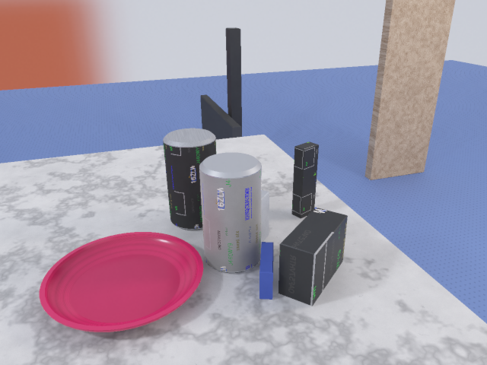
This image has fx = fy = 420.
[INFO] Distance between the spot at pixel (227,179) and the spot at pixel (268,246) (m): 0.093 m
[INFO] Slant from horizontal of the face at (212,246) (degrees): 90°
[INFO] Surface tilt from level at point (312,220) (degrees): 0°
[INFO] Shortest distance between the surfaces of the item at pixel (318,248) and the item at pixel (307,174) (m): 0.081 m
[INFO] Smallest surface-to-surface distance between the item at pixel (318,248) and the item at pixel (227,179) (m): 0.042 m
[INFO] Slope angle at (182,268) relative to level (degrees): 25°
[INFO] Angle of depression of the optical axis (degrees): 25°
